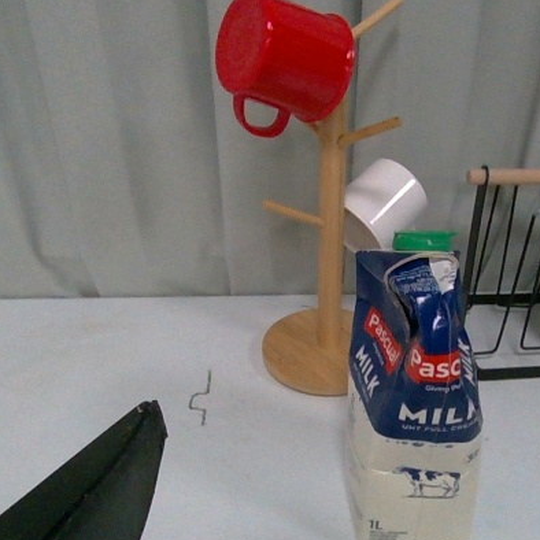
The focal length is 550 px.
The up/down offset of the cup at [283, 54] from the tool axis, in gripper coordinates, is 2.9 cm up.
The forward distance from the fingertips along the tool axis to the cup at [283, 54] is 28.4 cm.
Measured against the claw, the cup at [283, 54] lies left.
